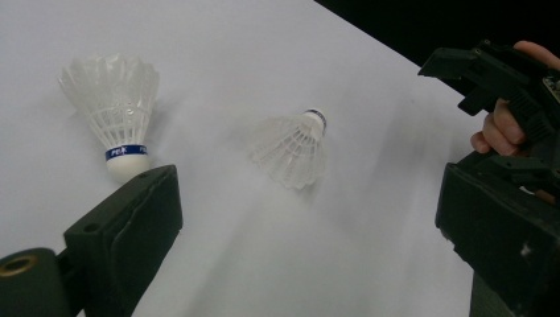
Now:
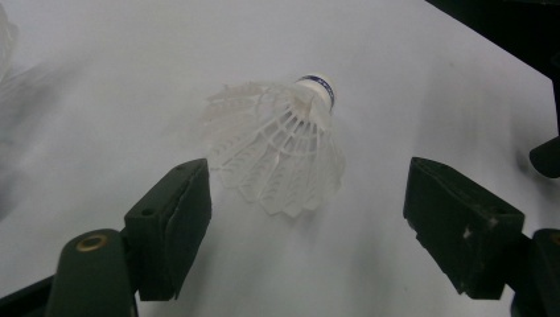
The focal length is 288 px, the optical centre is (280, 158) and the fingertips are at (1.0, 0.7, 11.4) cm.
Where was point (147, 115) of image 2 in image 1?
[217, 129]
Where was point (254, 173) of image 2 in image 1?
[277, 165]
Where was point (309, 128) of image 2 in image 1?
[310, 141]
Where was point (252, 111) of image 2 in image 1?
[278, 129]
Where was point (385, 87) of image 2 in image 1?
[362, 116]
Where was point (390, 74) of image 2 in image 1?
[366, 107]
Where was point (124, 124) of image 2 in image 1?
[205, 134]
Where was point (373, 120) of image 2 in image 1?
[352, 137]
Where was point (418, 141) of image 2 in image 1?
[381, 153]
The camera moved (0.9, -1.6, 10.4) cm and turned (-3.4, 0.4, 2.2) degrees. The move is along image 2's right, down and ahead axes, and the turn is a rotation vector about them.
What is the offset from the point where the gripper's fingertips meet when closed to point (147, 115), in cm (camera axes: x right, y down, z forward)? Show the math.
In image 1: (217, 129)
Lens distortion: small
With the camera's turn undone = (217, 129) rotated by (3.4, -0.4, -2.2) degrees = (213, 114)
Shift in x = 213 - 147 = 66 px
Pixels from centre = 213 - 280 = -67 px
Depth = (focal length · move right - pixels from centre · move ahead) / shift = (288 · 0.9 - (-67) · 10.4) / 66 = (259.2 - (-696.8)) / 66 = 956 / 66 = 14.5 cm
Right of the camera = (x - centre x) · depth / focal length = (147 - 280) · 14.5 / 288 = -6.7 cm
Down from the camera = (y - centre y) · depth / focal length = (115 - 158) · 14.5 / 288 = -2.2 cm
From the fingertips = (right, down, depth) - fingertips = (-6.7, -2.2, 14.5) - (1.0, 0.7, 11.4) = (-7.7, -2.9, 3.1) cm
Is that point where the fingertips would close? no
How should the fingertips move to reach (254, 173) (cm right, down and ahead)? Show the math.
In image 1: (277, 165)
Lens distortion: small
With the camera's turn undone = (277, 165) rotated by (3.4, -0.4, -2.2) degrees = (275, 148)
Shift in y = 148 - 173 = -25 px
Pixels from centre = 148 - 158 = -10 px
Depth = (focal length · move down - pixels from centre · move ahead) / shift = (288 · (-1.6) - (-10) · 10.4) / (-25) = (-460.8 - (-104)) / (-25) = -356.8 / (-25) = 14.3 cm
Right of the camera = (x - centre x) · depth / focal length = (254 - 280) · 14.3 / 288 = -1.3 cm
Down from the camera = (y - centre y) · depth / focal length = (173 - 158) · 14.3 / 288 = 0.7 cm
From the fingertips = (right, down, depth) - fingertips = (-1.3, 0.7, 14.3) - (1.0, 0.7, 11.4) = (-2.3, 0.0, 2.9) cm
Is that point where the fingertips would close? no
